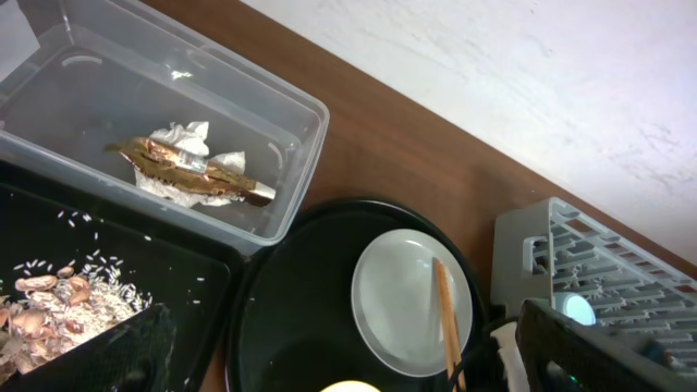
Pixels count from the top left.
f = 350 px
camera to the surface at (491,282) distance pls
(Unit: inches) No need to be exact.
approx. 22in
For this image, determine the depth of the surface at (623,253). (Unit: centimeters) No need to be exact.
approx. 61cm
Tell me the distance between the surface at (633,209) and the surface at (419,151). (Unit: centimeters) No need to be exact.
approx. 52cm
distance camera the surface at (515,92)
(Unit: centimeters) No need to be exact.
approx. 58cm
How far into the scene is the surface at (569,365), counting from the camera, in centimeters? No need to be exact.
approx. 7cm
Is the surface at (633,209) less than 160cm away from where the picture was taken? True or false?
true
